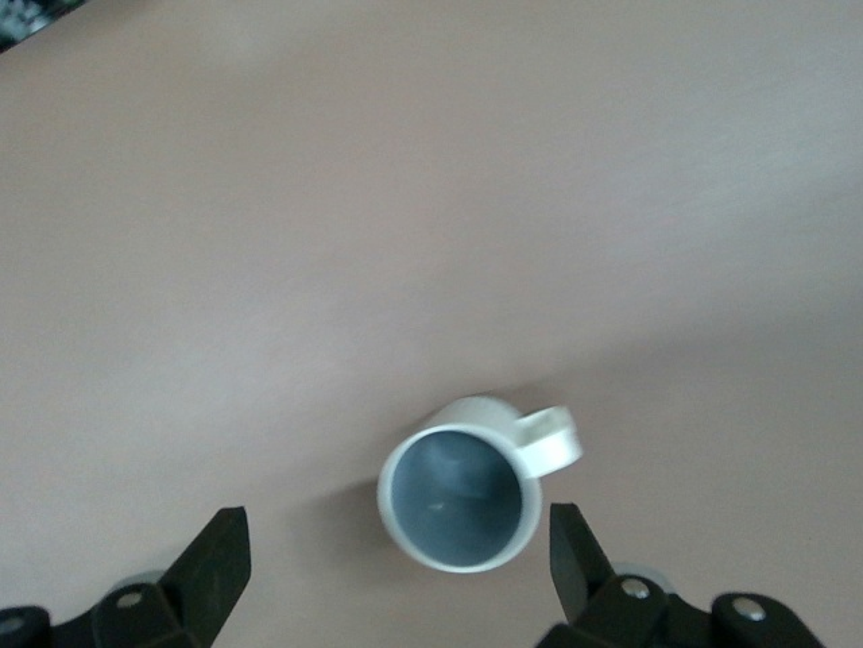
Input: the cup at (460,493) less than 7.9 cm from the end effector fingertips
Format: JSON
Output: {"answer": false}
